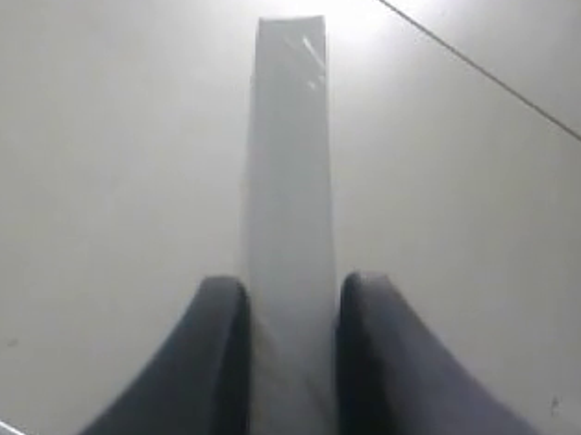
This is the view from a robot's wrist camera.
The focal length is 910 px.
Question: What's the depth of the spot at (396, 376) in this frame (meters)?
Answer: 0.090 m

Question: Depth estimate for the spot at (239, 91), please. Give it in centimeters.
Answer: 57.3 cm

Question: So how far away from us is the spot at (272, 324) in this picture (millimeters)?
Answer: 108 mm

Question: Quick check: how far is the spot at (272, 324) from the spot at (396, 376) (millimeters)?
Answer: 22 mm

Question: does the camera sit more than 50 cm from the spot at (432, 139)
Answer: yes

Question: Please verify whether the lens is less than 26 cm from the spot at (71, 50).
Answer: no

